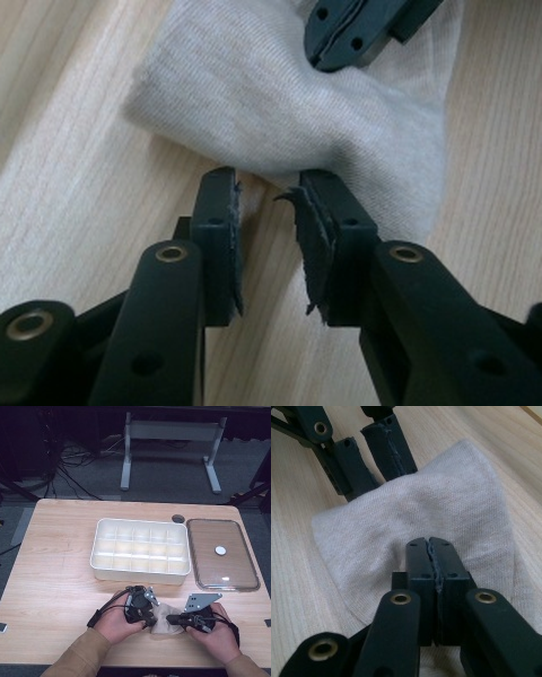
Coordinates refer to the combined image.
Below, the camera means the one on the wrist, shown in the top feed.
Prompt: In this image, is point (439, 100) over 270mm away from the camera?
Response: nope

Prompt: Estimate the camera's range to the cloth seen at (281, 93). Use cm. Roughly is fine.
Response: roughly 9cm

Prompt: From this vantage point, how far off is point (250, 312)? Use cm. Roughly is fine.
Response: roughly 11cm

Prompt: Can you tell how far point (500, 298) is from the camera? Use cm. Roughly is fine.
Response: roughly 12cm

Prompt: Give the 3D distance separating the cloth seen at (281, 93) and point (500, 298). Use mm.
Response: roughly 99mm

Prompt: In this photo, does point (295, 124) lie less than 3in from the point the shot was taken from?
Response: nope

